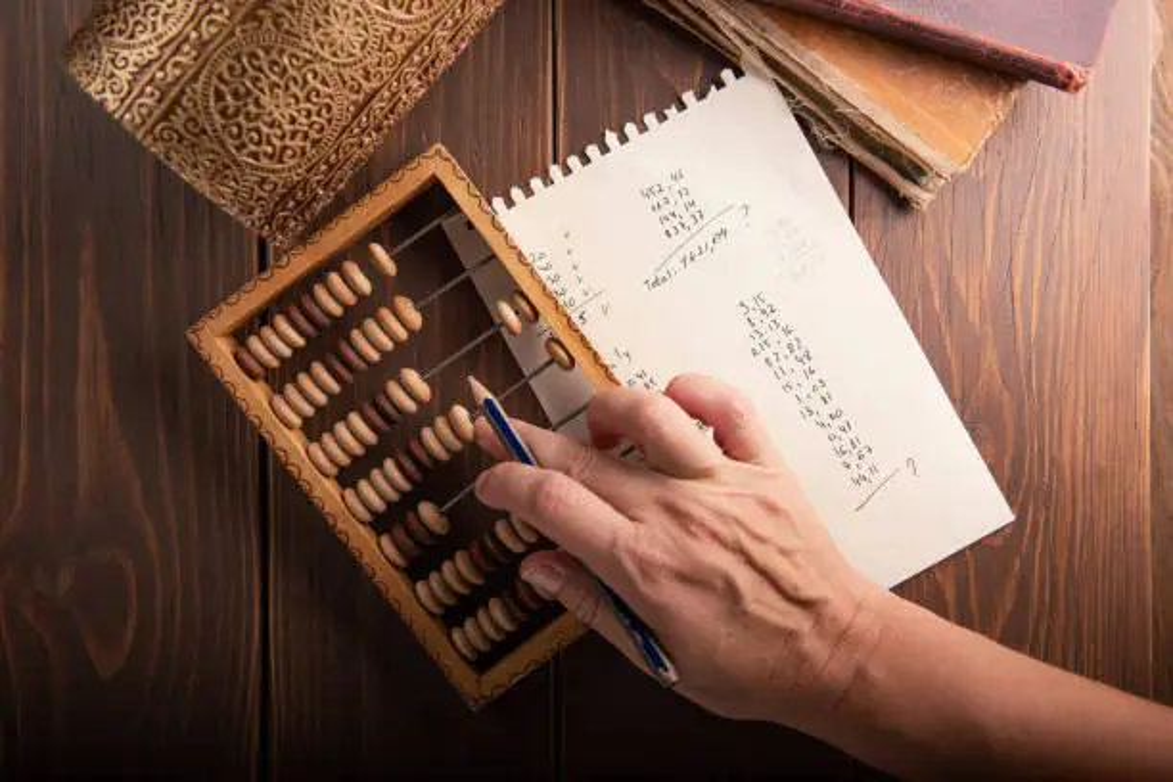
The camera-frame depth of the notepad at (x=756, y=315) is 55.7 cm.
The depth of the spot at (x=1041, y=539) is 57.2 cm.
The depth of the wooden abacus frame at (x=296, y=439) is 51.1 cm.
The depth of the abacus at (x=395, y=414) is 52.2 cm.
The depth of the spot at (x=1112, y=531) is 57.6 cm.
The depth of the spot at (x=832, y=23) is 55.2 cm.
